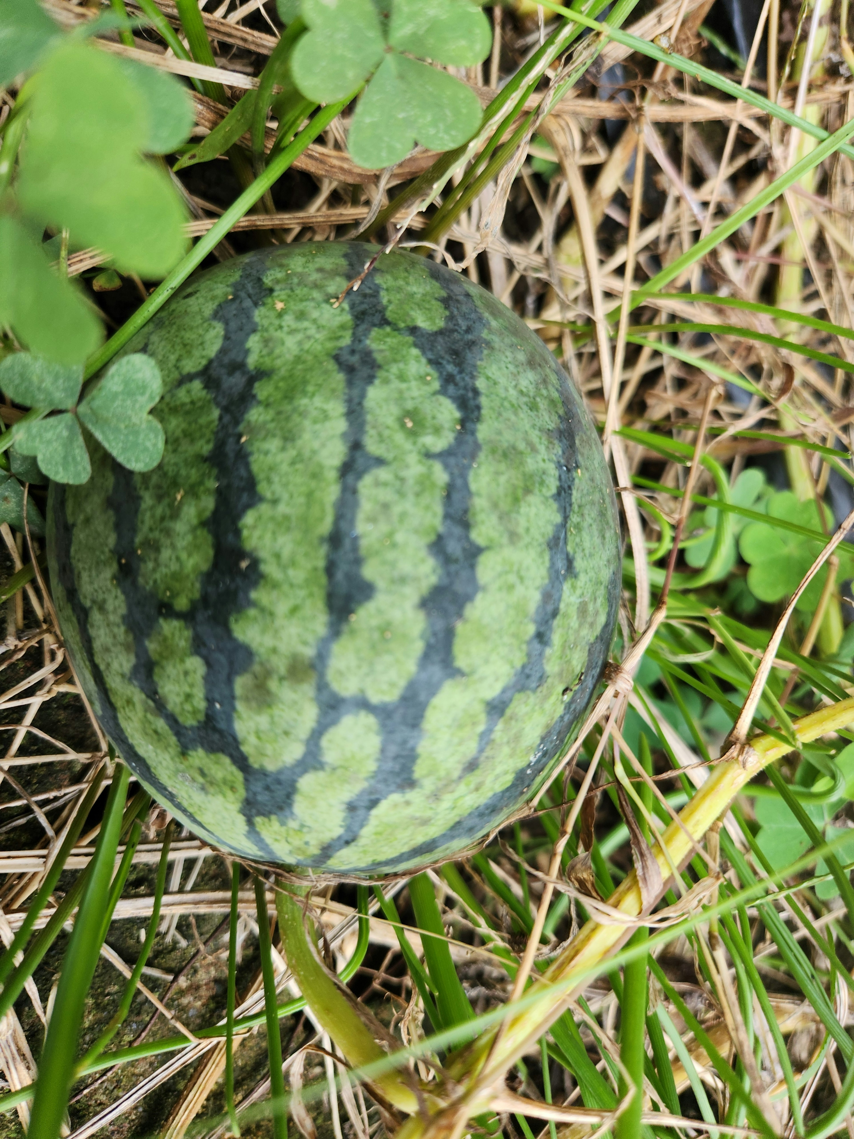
- the watermelon stem at <337, 1006> major axis length (mm): 52
- the clover leaf at <99, 162> or the watermelon nearer camera: clover leaf
- viewer distance to the watermelon stem at <337, 1006> (mm): 212
- the watermelon measured width (mm): 108
- the watermelon stem at <337, 1006> width (real) (mm): 8
